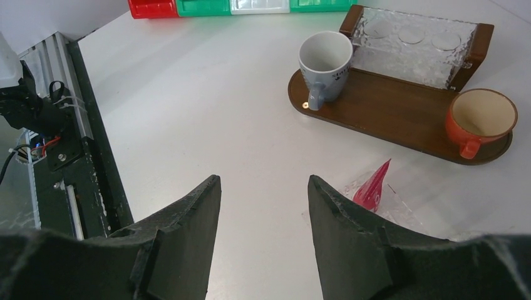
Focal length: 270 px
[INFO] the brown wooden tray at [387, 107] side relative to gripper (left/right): Right
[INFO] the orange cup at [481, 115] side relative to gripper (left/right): Right
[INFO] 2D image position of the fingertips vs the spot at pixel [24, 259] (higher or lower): Higher
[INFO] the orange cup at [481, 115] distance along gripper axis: 5.8 inches
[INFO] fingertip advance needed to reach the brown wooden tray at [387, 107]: 8.4 inches
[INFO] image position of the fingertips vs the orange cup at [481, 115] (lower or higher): Lower
